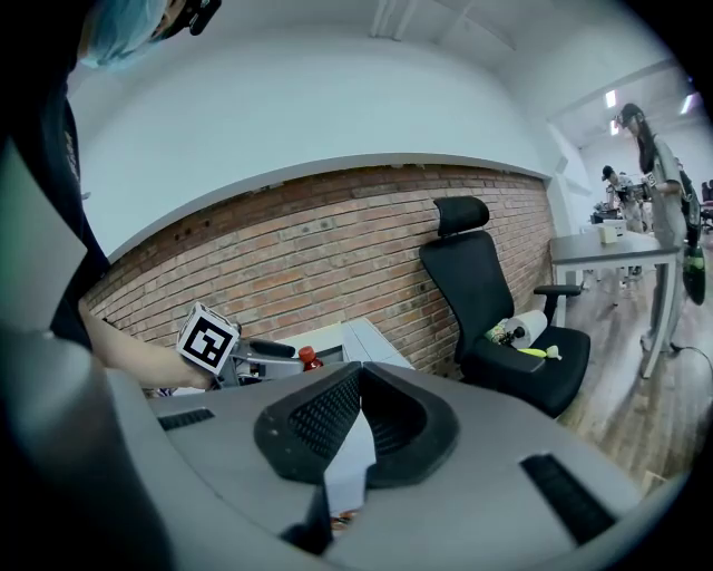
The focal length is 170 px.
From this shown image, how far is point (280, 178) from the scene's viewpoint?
61.4 cm

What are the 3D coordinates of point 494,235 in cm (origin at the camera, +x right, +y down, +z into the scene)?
(93.7, -32.0, 96.0)

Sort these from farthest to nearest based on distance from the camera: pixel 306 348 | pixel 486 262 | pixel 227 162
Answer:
pixel 486 262
pixel 227 162
pixel 306 348

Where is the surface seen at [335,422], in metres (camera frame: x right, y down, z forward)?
(-0.012, 0.072, 0.071)

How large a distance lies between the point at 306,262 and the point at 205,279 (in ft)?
1.632

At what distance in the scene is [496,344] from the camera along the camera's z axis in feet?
1.480

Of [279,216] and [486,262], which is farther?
[486,262]

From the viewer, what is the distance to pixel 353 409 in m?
0.087

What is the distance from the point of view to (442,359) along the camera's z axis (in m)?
0.900

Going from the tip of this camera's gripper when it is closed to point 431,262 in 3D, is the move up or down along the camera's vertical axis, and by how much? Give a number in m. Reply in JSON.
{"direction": "up", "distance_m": 0.140}

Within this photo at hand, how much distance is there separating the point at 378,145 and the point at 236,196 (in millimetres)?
686

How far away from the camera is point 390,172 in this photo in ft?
2.572

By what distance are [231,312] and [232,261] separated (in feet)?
0.764

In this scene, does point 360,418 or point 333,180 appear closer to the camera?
point 360,418

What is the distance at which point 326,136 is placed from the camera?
0.574m

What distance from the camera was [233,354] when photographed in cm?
19.5

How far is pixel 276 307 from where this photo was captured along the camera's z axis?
0.699m

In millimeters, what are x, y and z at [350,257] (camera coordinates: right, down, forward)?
(-37, -114, 760)

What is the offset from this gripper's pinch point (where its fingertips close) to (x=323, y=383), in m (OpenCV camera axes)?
(-0.010, -0.005, -0.035)

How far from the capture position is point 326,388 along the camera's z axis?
68mm

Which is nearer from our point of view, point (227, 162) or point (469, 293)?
point (227, 162)

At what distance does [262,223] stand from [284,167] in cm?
26.1

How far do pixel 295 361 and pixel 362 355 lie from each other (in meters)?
0.228

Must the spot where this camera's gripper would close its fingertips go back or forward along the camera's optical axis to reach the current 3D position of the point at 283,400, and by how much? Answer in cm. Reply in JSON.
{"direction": "back", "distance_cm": 5.2}

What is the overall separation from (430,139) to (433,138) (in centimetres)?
3.1

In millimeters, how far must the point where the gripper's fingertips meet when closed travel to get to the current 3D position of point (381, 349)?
367

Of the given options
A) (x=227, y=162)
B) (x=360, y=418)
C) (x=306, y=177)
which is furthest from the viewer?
(x=306, y=177)
